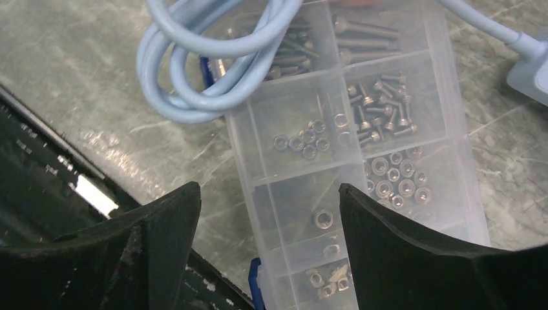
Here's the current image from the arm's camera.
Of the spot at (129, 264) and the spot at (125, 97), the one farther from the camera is the spot at (125, 97).
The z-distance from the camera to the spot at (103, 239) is 73 millimetres.
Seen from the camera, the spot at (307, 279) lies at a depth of 196 millimetres.
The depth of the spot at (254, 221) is 190 millimetres.
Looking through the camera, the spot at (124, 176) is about 178 millimetres away.
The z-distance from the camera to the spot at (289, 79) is 191 millimetres.
